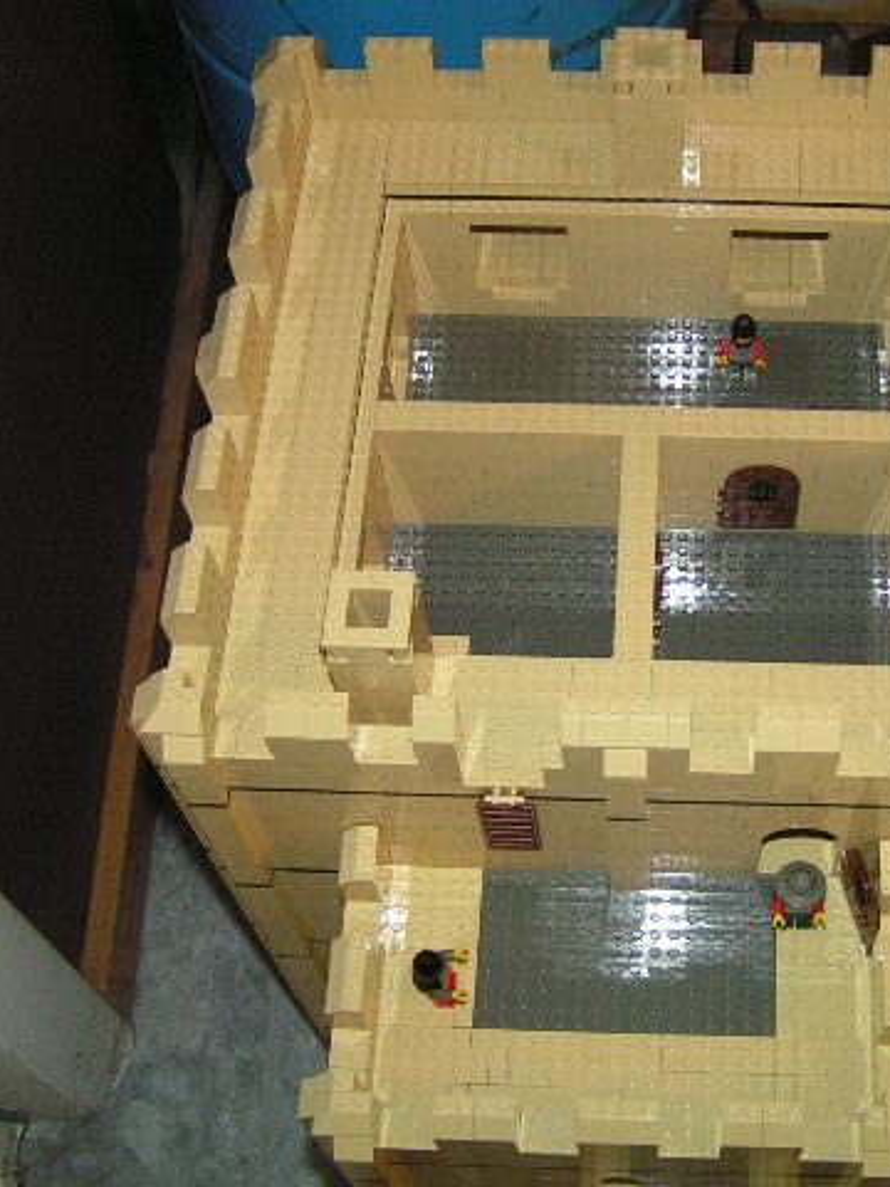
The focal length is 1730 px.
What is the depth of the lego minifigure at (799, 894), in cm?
74.0
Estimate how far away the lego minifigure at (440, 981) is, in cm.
72.5
